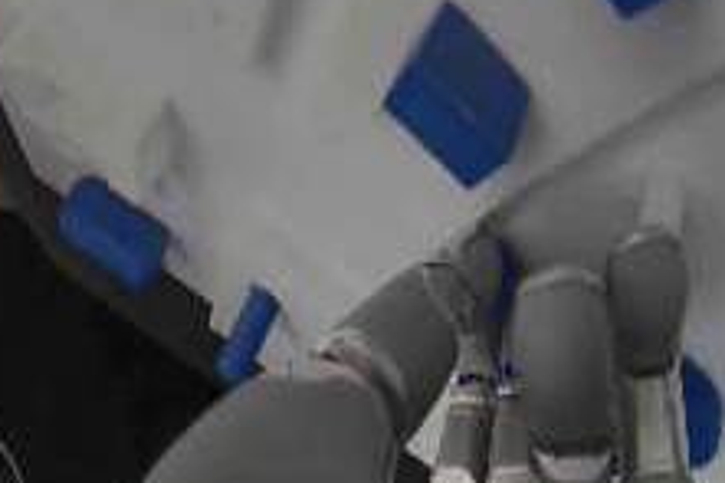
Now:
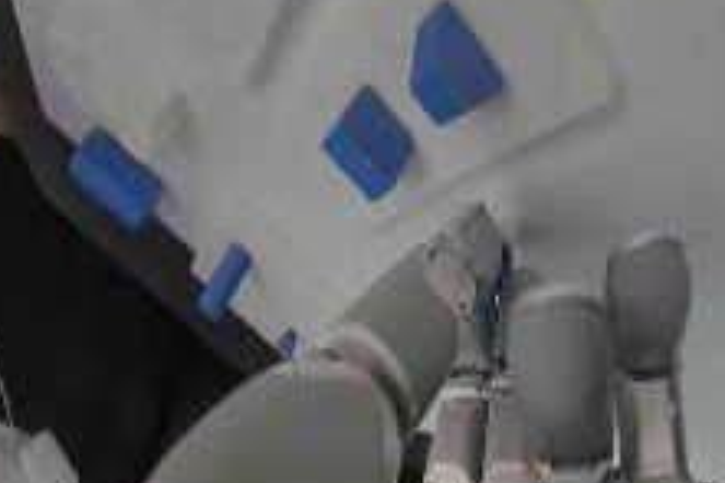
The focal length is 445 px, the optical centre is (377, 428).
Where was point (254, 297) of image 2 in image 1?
[284, 346]
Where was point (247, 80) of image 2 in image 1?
[255, 48]
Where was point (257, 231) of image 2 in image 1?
[283, 267]
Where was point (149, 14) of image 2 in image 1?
out of view
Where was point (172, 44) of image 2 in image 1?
[150, 32]
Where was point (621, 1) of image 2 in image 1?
out of view
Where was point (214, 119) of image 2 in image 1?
[216, 127]
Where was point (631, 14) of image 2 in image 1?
out of view
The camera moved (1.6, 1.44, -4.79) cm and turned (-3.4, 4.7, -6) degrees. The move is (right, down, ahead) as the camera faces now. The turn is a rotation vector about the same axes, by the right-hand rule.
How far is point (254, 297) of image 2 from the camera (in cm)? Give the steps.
Match in image 1: (284, 346)
Lens distortion: too large to triangulate
Estimated depth ≈ 29.2 cm
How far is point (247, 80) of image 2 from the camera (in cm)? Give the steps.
Match in image 1: (255, 48)
Lens distortion: too large to triangulate
Estimated depth ≈ 12.9 cm
